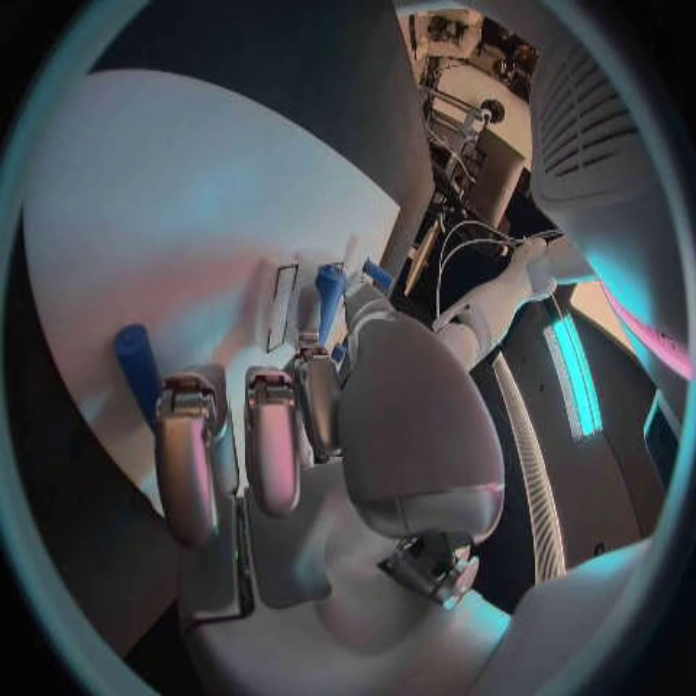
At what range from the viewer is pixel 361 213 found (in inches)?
7.66

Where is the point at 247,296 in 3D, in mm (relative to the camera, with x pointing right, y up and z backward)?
(-61, 25, -112)

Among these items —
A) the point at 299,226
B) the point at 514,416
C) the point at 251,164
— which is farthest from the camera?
the point at 514,416

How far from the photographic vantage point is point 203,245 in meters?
0.07

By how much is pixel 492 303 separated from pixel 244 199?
0.44m

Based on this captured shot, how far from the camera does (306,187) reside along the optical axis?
11.2cm

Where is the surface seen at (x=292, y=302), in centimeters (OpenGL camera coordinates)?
(-3.7, 2.5, -13.7)

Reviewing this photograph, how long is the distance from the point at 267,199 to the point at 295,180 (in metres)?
0.02

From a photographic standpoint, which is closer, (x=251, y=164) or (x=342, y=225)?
(x=251, y=164)

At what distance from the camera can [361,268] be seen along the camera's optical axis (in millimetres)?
266

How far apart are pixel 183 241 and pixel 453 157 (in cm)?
149.3

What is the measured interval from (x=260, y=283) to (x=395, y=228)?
0.30m

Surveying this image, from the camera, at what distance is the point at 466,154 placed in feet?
3.22

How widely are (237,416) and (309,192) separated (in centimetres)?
15.9

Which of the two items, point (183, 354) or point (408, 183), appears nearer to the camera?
point (183, 354)

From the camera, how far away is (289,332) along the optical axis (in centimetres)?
15.3

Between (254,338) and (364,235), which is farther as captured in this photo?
(364,235)

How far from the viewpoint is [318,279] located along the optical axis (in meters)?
0.14

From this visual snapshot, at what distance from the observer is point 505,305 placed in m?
0.33

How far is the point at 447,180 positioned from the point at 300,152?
69.5cm

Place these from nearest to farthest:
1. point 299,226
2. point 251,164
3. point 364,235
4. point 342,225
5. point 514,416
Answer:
point 251,164 < point 299,226 < point 342,225 < point 364,235 < point 514,416

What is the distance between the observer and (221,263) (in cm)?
8.5

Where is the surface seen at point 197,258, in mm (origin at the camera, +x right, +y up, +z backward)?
(-68, 33, -72)
